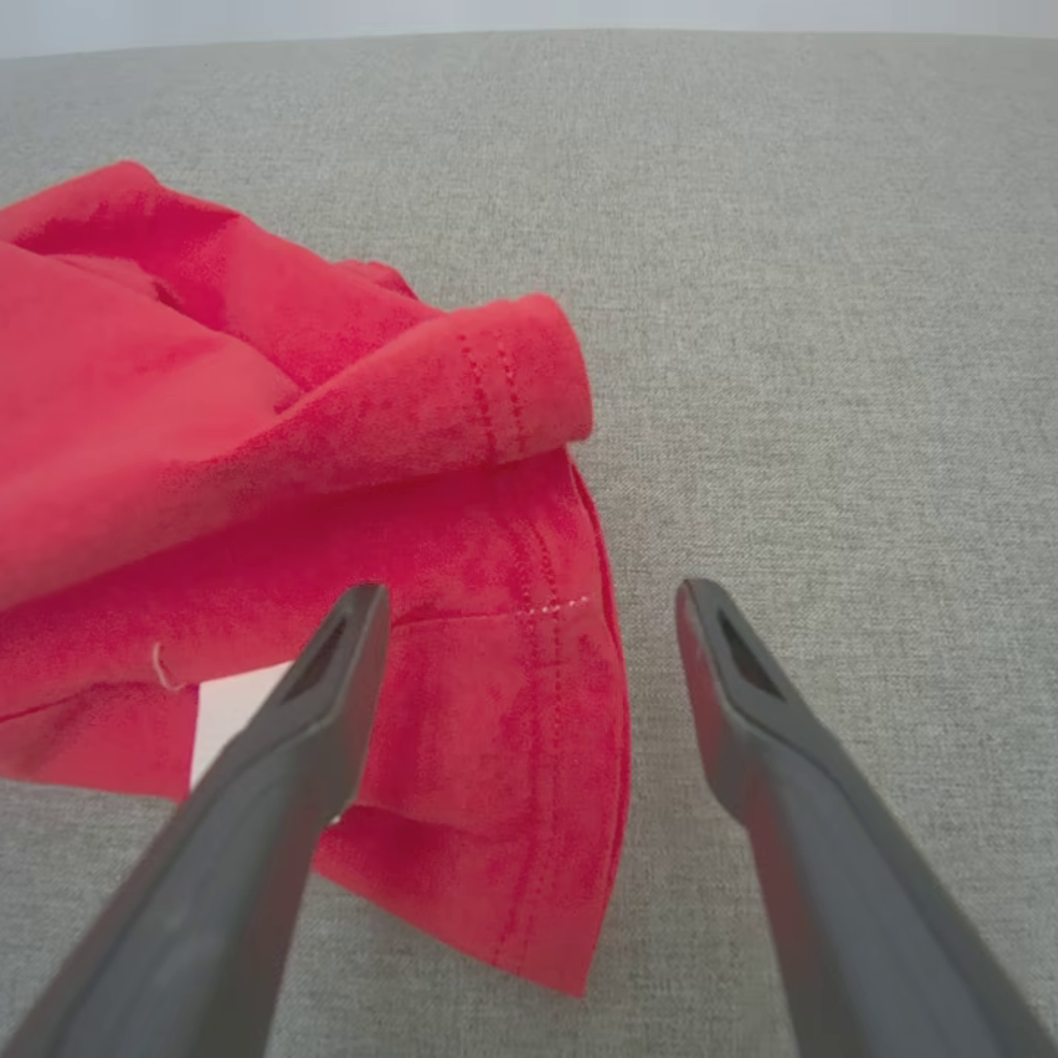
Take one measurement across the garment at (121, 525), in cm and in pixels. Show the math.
Actual size ≈ 14.5 cm
Edges: (58, 782), (201, 201)
Size in the image = √((201 − 58)² + (782 − 201)²) = 598 px
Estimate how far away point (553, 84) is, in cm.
29.9
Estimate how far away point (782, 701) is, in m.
0.086
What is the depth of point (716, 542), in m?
0.175
